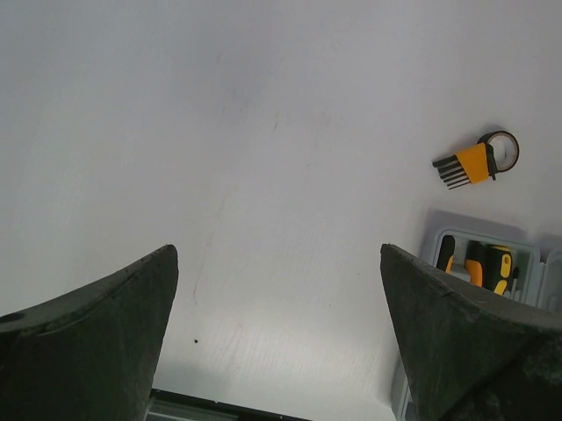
Input: What depth does the camera see the surface at (24, 336) at?
A) 61 mm
B) 7 mm
C) 14 mm
D) 29 mm
Output: A)
Input: The surface at (182, 57) — depth?
A) 297 mm
B) 170 mm
Output: A)
Input: please estimate depth for the surface at (201, 165)
A) 305 mm
B) 179 mm
Output: A)
Input: Please compute the straight-line distance between the surface at (201, 165) and the surface at (142, 65).
A) 34 mm
B) 58 mm
C) 98 mm
Output: C)
Input: Does the surface at (131, 70) lie farther from the camera than the surface at (479, 364)?
A) No
B) Yes
Output: B)
Input: Is the separation between the surface at (486, 95) and the camera under 600 mm?
A) Yes
B) No
Output: A)
Input: Checking: how far is the surface at (142, 65) from my camera right now?
A) 140 mm
B) 610 mm
C) 292 mm
D) 67 mm
Output: C)
